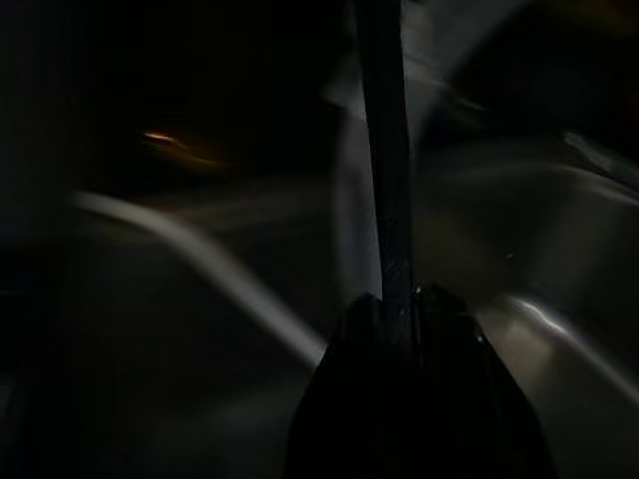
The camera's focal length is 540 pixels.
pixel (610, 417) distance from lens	51.2 cm
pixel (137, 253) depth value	35.4 cm
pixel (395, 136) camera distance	8.2 cm
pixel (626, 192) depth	52.4 cm
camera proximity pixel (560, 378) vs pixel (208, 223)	Pixel (208, 223)
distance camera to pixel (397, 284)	9.3 cm
